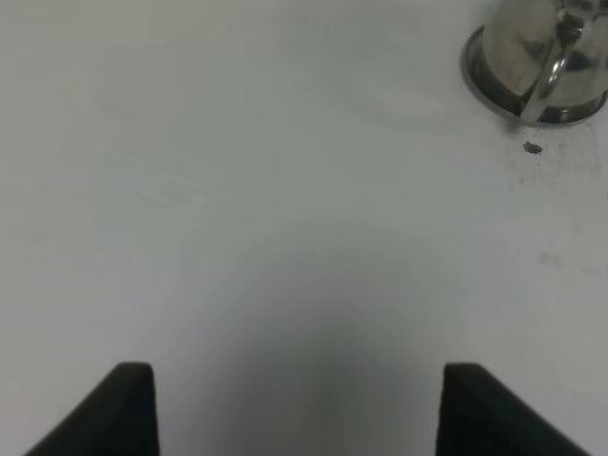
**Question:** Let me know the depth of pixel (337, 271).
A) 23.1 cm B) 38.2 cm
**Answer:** B)

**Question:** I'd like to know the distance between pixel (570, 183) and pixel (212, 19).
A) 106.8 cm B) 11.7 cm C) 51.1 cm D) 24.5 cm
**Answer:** D)

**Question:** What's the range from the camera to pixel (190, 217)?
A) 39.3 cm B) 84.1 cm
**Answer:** A)

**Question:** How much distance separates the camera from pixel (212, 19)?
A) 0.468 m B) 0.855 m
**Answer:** A)

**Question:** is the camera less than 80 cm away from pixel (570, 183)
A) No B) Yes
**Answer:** B)

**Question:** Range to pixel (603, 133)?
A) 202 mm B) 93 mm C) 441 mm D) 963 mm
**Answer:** C)

